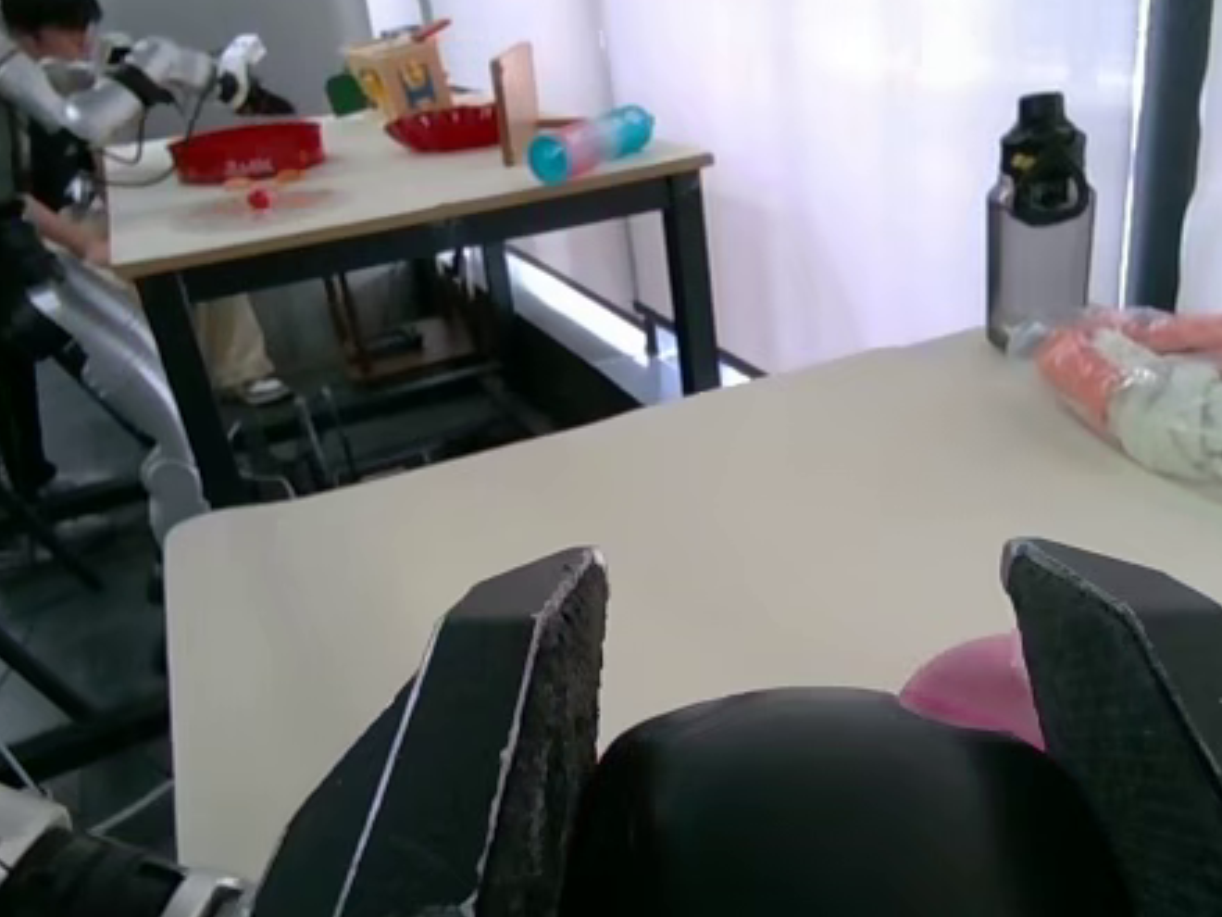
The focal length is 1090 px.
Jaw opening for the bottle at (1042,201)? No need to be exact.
8 cm
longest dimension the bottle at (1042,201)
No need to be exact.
19 cm
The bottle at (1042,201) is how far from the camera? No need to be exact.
89 cm
